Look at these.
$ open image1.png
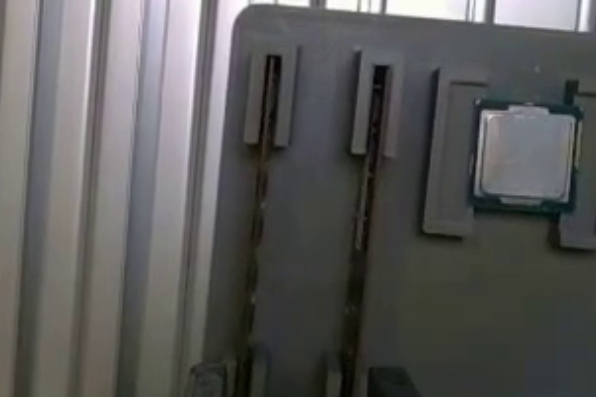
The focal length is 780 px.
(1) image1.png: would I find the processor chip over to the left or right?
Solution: Right.
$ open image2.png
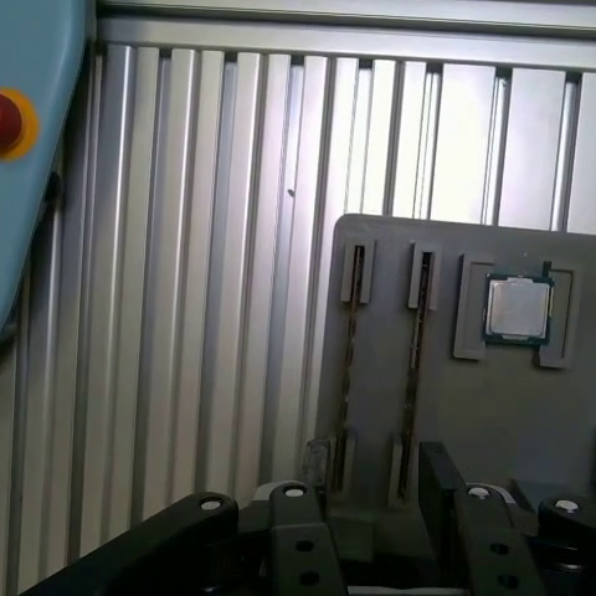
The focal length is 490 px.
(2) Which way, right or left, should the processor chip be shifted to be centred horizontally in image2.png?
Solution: Left.
